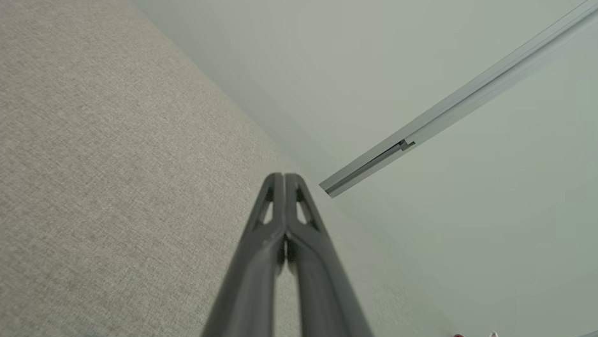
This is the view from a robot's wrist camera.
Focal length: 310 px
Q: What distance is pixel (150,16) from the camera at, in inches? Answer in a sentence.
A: The picture puts pixel (150,16) at a depth of 25.1 inches.
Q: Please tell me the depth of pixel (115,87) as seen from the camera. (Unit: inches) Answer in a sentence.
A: Pixel (115,87) appears at a camera distance of 10.3 inches.
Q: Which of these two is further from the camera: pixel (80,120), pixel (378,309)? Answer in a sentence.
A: Comparing how far pixel (80,120) and pixel (378,309) are from the camera, the farther is pixel (378,309).
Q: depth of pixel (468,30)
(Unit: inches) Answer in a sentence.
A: Measured from the camera, pixel (468,30) is 25.3 inches away.
